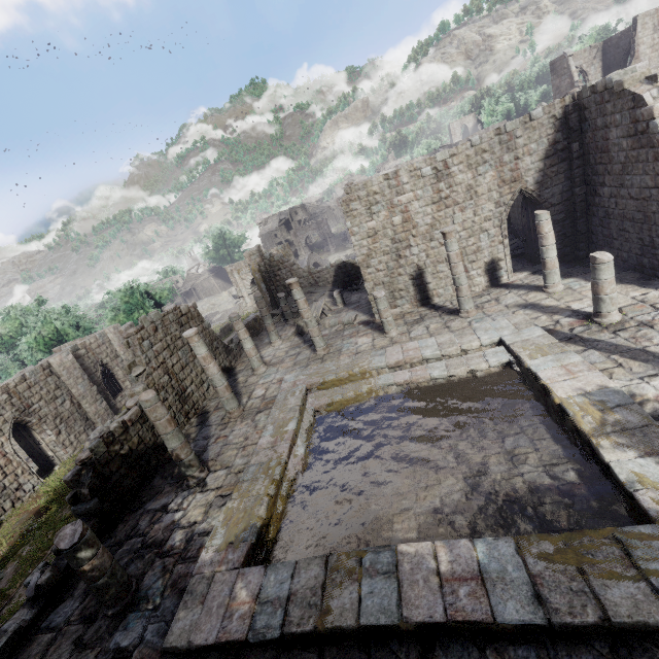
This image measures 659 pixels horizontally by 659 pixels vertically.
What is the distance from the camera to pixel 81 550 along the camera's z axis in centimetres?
701

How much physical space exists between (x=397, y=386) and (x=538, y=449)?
16.3 feet

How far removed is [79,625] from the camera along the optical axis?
751 centimetres

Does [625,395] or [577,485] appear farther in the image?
[625,395]

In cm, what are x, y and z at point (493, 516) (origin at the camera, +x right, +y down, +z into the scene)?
(327, 372, 656)

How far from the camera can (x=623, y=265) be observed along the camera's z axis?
1331cm

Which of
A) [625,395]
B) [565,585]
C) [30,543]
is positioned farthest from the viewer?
[30,543]

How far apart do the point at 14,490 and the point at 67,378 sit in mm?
6771

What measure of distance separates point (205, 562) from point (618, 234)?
699 inches

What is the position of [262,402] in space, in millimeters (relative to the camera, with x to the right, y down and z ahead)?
(-2880, 3100, 14070)

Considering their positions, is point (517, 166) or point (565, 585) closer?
point (565, 585)

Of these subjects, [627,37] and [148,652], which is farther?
[627,37]

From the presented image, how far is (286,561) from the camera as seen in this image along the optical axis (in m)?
6.66

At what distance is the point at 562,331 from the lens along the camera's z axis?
10984 mm

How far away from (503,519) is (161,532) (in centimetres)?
875

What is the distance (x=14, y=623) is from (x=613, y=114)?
23.2m

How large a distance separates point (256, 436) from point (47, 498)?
13.4 metres

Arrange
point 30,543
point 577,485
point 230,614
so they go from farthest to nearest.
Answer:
point 30,543 > point 577,485 > point 230,614

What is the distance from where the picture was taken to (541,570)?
16.3 feet

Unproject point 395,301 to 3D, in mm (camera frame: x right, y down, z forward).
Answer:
(3587, -1529, 17797)

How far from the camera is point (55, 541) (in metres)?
6.95

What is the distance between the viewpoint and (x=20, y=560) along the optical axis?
1318 cm

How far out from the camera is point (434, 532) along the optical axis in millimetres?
6676
